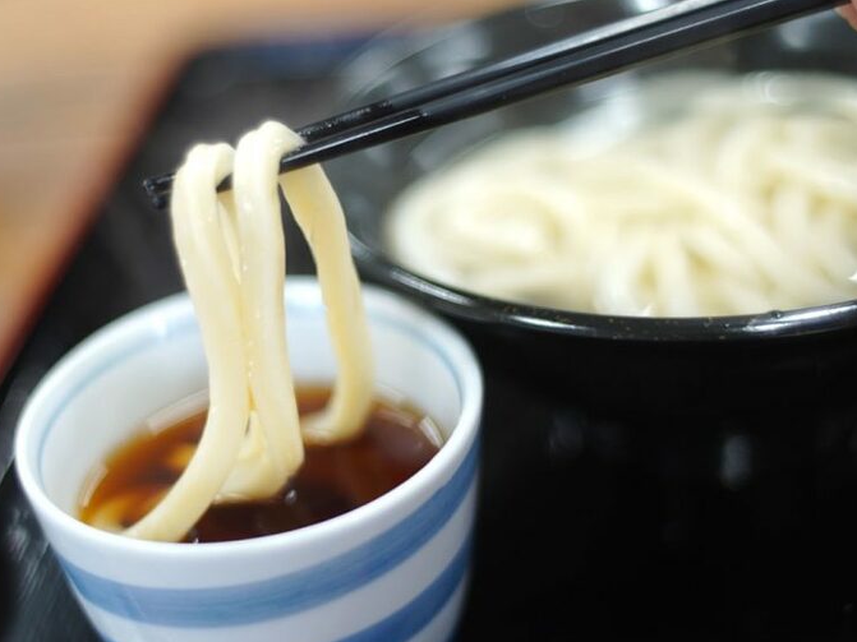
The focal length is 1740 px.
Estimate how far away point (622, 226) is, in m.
0.458
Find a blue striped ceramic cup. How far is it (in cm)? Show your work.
Position in the image: (277, 573)
Opposite edges: (17, 466), (469, 523)
Size in pixels = sqrt((469 - 17)^2 + (523 - 466)^2) = 456 px
Real size: about 9.1 cm
Distance from the camera = focal length * real size / size in pixels = 1740 * 9.1 / 456 = 34.7 cm
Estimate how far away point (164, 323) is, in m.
0.397
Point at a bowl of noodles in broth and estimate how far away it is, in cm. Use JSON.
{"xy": [687, 213], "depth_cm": 45.8}
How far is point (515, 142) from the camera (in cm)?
51.9
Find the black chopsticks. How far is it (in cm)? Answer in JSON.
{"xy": [658, 38], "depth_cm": 36.1}
